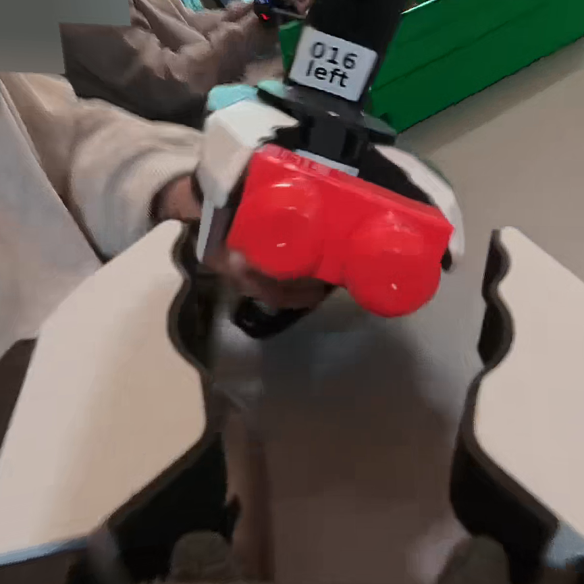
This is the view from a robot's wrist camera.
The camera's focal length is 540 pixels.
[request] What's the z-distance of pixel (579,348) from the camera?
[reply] I'd estimate 87 millimeters.
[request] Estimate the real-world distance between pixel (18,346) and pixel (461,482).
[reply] About 72 millimeters.
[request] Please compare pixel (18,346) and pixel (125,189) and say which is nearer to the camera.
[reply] Pixel (18,346) is closer.
